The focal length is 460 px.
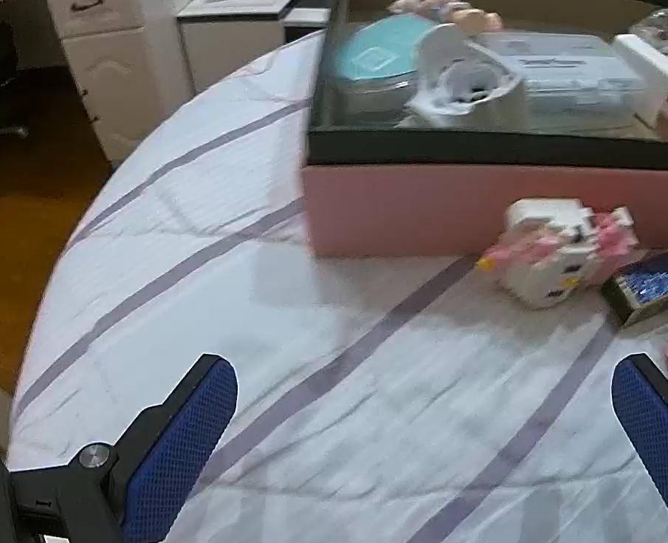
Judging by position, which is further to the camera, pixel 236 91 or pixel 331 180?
pixel 236 91

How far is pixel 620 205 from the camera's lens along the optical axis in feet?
0.476

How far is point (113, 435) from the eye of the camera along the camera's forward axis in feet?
0.445

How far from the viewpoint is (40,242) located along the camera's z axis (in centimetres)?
116.3

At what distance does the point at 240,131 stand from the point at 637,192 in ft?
0.615

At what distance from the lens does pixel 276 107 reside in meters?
0.237

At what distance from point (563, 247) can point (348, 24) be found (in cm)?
23.8

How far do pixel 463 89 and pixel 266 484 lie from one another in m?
0.173

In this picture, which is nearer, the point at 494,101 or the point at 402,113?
the point at 494,101

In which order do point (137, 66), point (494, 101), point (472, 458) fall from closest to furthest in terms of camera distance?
point (472, 458) < point (494, 101) < point (137, 66)

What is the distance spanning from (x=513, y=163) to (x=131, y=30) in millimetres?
1083

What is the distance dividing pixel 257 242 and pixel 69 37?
115.6cm

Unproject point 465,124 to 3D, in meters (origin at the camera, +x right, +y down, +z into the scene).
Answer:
(0.049, -0.056, 0.162)

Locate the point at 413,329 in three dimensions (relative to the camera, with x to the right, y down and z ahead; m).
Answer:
(0.027, 0.020, 0.155)

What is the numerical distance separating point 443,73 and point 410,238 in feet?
0.248

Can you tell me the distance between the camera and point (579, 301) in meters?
0.156

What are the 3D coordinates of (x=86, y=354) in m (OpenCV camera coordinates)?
(-0.096, 0.033, 0.154)

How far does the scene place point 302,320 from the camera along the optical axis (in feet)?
0.523

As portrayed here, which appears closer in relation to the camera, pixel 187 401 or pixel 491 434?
pixel 187 401

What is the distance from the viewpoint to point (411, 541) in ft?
0.371

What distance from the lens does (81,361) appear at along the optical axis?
0.152 meters

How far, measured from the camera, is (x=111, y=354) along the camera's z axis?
0.153 metres

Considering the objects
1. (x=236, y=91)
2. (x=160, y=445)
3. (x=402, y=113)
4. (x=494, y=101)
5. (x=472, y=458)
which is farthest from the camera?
(x=236, y=91)
